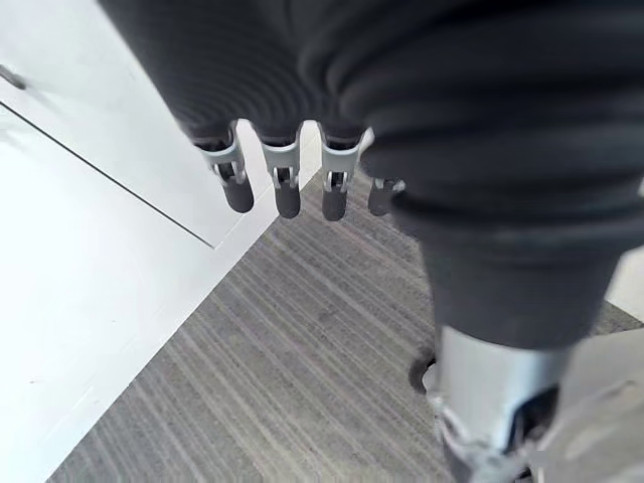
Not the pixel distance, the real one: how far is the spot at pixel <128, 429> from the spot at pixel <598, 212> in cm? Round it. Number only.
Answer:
77
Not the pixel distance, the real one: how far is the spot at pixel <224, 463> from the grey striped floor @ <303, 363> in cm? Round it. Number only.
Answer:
21
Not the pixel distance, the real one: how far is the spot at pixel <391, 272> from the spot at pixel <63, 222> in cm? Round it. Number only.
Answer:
50
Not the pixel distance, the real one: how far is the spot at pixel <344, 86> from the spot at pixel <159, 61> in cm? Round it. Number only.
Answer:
4
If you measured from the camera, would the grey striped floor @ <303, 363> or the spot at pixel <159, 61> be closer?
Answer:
spot at pixel <159, 61>
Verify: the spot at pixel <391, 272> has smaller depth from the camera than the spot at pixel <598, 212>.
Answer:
no
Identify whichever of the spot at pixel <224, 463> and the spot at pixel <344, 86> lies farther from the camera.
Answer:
spot at pixel <224, 463>
